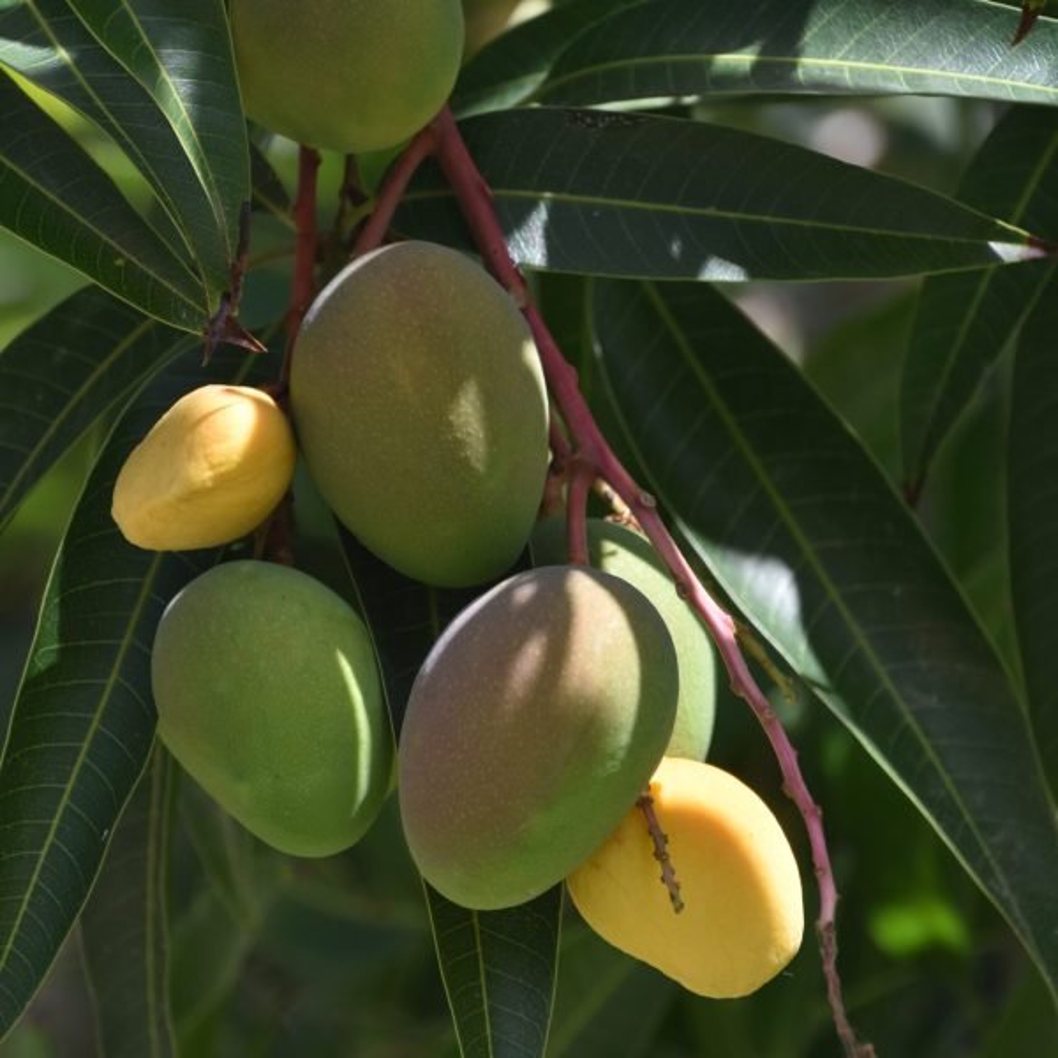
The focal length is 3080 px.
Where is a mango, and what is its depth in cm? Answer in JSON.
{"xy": [531, 732], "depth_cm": 77.3}
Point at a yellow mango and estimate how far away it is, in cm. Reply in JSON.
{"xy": [709, 880], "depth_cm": 79.4}
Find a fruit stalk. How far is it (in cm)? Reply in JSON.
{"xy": [656, 531], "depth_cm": 82.4}
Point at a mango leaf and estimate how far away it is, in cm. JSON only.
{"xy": [699, 203], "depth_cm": 91.7}
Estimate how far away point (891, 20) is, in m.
0.92
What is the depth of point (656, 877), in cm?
79.5
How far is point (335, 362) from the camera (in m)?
0.82
